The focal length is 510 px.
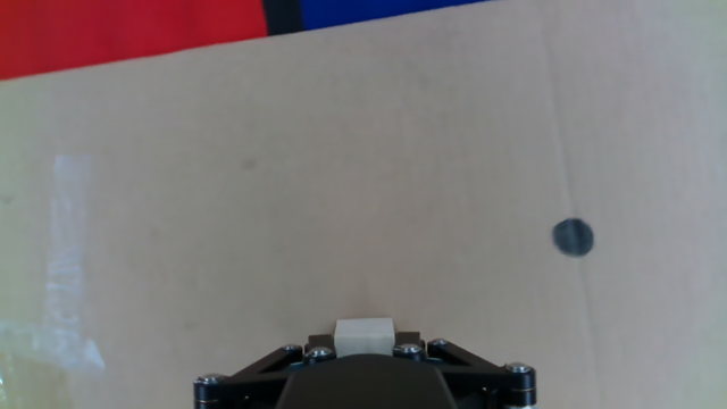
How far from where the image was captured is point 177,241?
27.8 cm

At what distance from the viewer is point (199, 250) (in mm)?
278

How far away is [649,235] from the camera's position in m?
0.281

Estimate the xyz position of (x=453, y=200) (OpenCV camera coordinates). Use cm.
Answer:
(4.7, -0.6, 27.9)

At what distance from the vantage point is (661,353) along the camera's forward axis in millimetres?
285

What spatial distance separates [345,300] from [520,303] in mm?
96

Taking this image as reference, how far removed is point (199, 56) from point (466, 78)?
14.3 centimetres

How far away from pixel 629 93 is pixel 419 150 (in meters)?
0.117

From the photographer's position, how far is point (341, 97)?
276 millimetres

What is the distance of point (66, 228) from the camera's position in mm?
277

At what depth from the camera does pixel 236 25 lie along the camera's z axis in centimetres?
27.8

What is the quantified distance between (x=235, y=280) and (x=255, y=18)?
142mm

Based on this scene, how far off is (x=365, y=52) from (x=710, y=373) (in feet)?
0.855

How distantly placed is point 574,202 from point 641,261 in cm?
4.9

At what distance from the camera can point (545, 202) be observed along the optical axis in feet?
0.918

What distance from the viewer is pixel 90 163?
0.276 m

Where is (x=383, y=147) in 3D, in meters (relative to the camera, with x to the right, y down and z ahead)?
(0.008, -0.035, 0.277)

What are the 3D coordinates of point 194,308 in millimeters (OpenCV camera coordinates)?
(-94, 52, 279)
